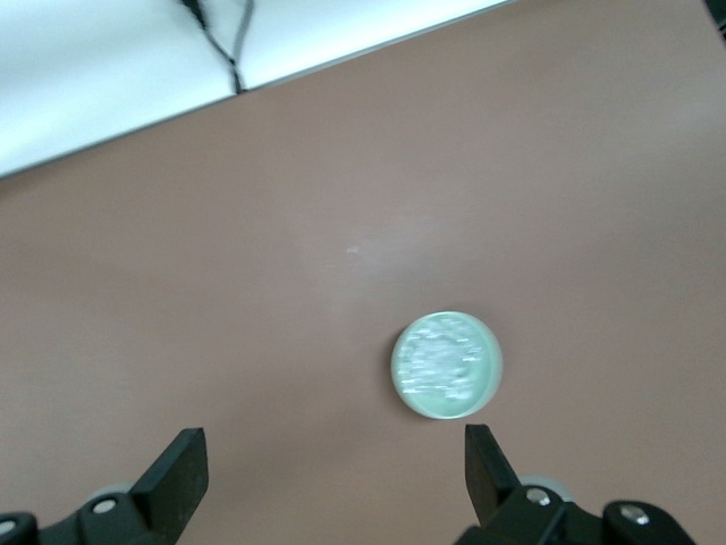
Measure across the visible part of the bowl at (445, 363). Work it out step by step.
Real size ≈ 13.8 cm
Opposite edges: (446, 311), (446, 419)
Size in pixels = 419 − 311 = 108 px
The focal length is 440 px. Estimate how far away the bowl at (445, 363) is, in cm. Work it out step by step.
Distance = focal length × real size / size in pixels = 440 × 13.8 / 108 = 56.2 cm
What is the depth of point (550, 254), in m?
0.64
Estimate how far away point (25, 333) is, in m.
0.55
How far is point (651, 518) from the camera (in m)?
0.09
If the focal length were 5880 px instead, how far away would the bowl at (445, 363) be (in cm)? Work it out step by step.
Distance = focal length × real size / size in pixels = 5880 × 13.8 / 108 = 751.3 cm
